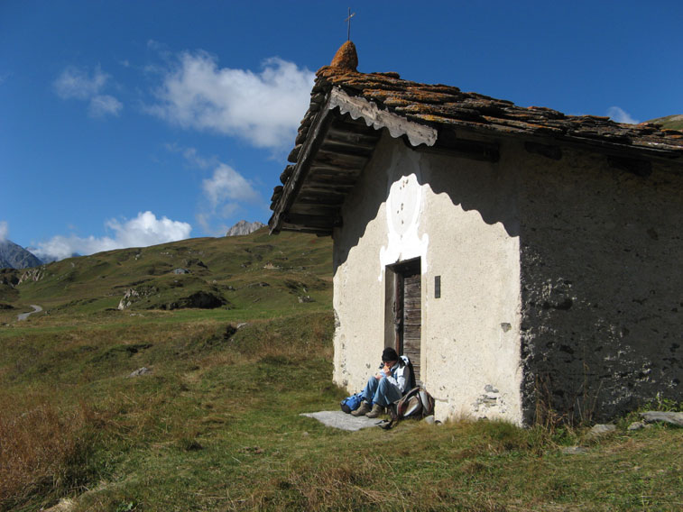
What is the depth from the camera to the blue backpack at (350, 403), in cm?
730.9
